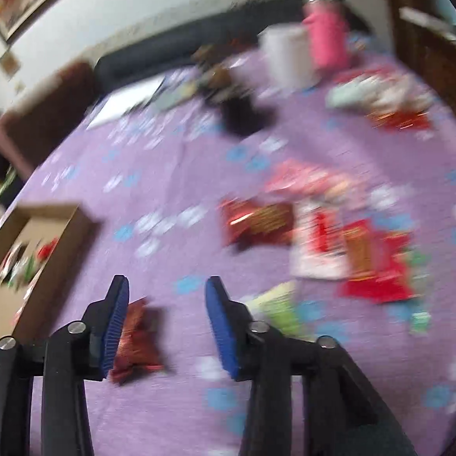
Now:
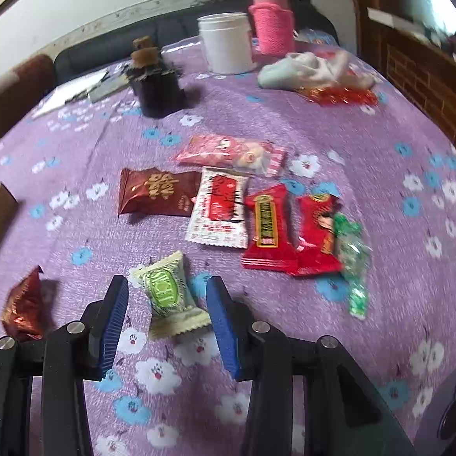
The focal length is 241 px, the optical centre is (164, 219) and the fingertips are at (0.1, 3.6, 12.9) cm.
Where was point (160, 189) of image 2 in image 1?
[269, 221]
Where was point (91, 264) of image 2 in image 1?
[198, 293]
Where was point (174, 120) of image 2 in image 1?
[255, 143]
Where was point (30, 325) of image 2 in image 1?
[146, 357]
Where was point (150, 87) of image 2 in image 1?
[227, 109]
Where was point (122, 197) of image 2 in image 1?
[227, 226]
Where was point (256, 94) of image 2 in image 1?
[329, 118]
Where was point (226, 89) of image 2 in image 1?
[299, 111]
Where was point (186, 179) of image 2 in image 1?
[287, 211]
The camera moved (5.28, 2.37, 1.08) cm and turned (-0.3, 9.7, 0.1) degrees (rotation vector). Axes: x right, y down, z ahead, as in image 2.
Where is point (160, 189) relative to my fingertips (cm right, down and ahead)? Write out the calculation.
Same point in image 1: (269, 221)
Lens distortion: too large to triangulate
Estimated depth ≈ 17.6 cm
Right of the camera = (x − centre x) × depth / focal length = (160 − 164) × 17.6 / 241 = -0.3 cm
Down from the camera = (y − centre y) × depth / focal length = (189 − 219) × 17.6 / 241 = -2.2 cm
Offset = (right, down, depth) − fingertips = (-0.3, -2.2, 17.6) − (0.1, 3.6, 12.9) = (-0.4, -5.8, 4.7) cm
Between the fingers? no
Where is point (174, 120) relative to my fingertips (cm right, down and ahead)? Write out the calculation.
Same point in image 1: (255, 143)
Lens distortion: too large to triangulate
Estimated depth ≈ 27.0 cm
Right of the camera ≈ 1.3 cm
Down from the camera ≈ -11.8 cm
Offset = (right, down, depth) − fingertips = (1.3, -11.8, 27.0) − (0.1, 3.6, 12.9) = (1.2, -15.4, 14.1) cm
Between the fingers? no
